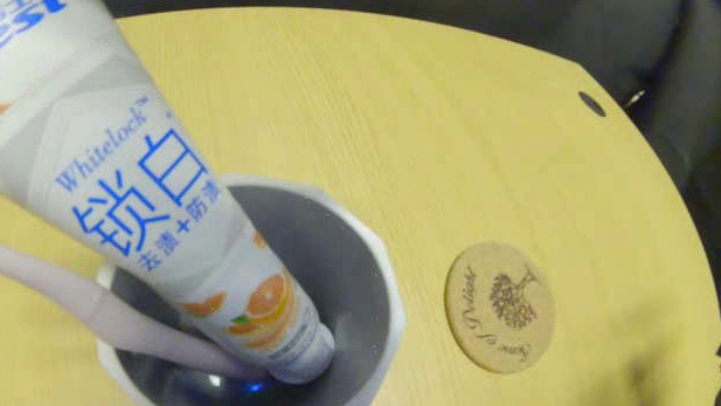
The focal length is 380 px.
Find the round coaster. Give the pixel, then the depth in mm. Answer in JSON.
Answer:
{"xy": [499, 307], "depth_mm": 225}

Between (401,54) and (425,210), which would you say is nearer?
(425,210)

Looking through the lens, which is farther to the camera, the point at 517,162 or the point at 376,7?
the point at 376,7

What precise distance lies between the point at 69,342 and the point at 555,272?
12.86 inches

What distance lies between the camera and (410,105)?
1.004 feet

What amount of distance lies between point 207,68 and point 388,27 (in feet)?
0.724

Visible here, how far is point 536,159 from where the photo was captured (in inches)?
12.84

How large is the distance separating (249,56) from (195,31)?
71 millimetres

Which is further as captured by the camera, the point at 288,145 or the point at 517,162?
the point at 517,162

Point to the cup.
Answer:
(362,286)

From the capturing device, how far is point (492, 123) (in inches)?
13.06

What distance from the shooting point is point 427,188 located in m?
0.258

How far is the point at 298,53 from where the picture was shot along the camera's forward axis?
0.310 metres

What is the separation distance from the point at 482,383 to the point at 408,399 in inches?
2.04

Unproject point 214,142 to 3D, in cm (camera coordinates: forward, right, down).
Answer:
(22.8, -9.2, -4.7)

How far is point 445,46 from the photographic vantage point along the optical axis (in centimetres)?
39.8

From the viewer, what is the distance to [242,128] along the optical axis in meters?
0.241

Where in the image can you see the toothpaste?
(76, 133)

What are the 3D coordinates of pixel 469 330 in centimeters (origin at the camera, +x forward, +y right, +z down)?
(20.9, 7.0, 8.2)

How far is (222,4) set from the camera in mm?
383
